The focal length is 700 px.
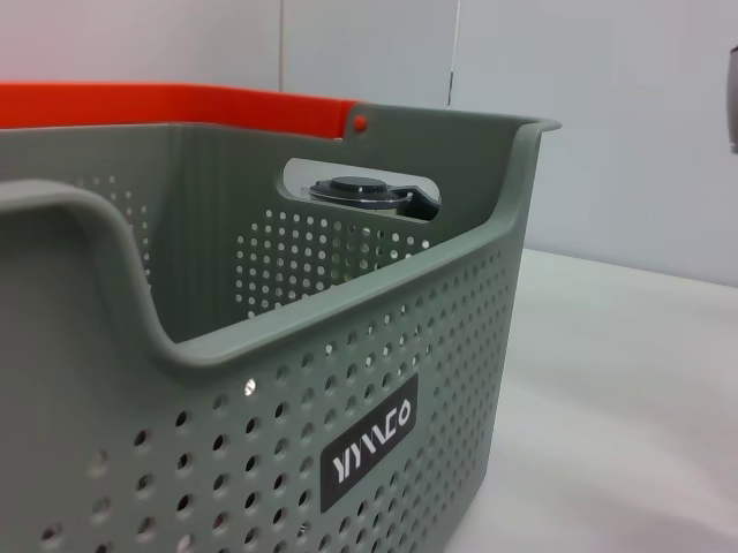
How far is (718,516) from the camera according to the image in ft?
1.219

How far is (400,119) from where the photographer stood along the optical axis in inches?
15.45

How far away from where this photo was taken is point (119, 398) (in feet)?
0.434

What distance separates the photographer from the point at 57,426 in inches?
4.84

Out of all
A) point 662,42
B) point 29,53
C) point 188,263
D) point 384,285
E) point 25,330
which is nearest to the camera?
point 25,330

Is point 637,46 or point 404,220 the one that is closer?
point 404,220

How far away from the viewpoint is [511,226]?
10.83 inches

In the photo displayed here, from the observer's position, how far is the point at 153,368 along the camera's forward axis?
0.136 meters

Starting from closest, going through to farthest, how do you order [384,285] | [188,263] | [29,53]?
[384,285] < [29,53] < [188,263]

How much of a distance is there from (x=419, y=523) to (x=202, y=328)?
0.825 ft

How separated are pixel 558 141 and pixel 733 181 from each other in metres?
0.198

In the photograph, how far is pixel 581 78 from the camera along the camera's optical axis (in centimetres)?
83.3

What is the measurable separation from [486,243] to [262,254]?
23.2 centimetres

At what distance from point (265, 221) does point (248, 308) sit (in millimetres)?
61

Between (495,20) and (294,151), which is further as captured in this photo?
(495,20)

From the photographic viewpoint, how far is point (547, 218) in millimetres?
892

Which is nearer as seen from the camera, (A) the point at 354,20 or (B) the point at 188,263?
(B) the point at 188,263

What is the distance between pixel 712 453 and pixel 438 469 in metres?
0.243

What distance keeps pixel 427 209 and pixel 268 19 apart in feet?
0.659

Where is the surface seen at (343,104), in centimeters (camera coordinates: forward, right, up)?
(41.3, -1.1, 10.4)

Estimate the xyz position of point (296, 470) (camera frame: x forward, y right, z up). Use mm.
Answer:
(187, -17, -50)

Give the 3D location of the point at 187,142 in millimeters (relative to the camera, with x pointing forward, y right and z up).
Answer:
(447, -110, 88)

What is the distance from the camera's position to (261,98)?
43.5 cm
